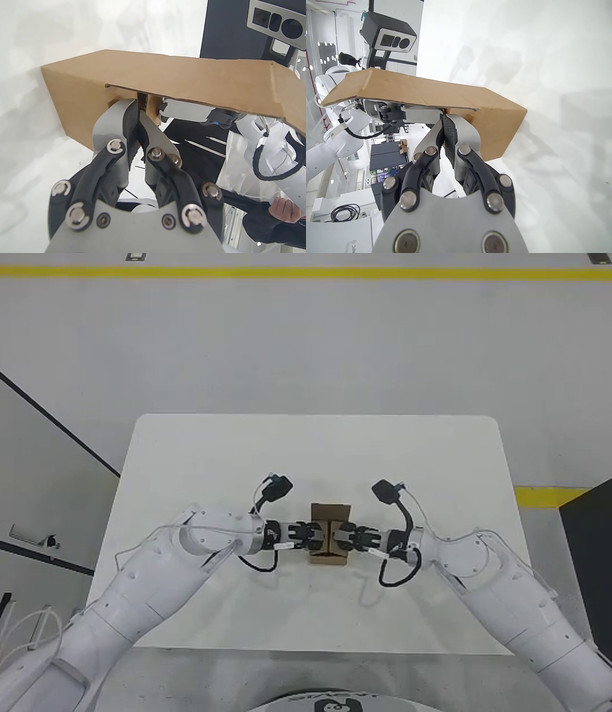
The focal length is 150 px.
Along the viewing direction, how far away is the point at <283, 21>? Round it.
13 cm
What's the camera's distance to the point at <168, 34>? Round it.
29 cm
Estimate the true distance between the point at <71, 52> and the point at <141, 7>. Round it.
13 cm
